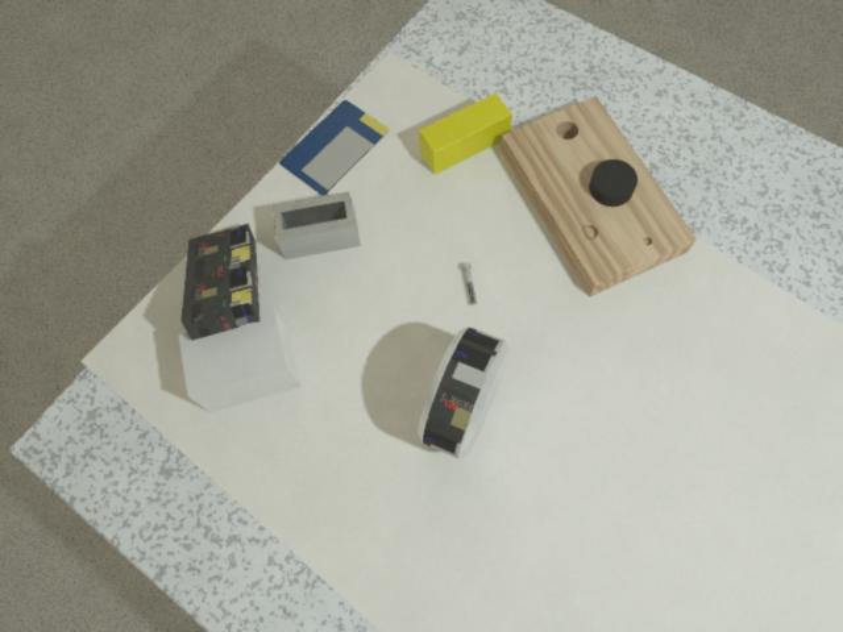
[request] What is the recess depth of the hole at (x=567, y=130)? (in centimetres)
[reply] 1.6 centimetres
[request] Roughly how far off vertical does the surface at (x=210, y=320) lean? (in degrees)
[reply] 30 degrees
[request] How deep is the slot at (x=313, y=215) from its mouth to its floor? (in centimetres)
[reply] 2.4 centimetres
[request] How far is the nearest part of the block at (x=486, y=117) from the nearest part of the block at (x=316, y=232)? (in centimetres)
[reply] 7.4 centimetres
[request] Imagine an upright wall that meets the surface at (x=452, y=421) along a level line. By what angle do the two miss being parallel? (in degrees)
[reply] 47 degrees
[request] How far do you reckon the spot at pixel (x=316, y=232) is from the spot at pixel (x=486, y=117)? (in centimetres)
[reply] 16.8 centimetres
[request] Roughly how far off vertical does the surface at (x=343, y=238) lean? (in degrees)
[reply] 0 degrees
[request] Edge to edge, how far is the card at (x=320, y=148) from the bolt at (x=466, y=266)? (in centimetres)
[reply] 13.2 centimetres
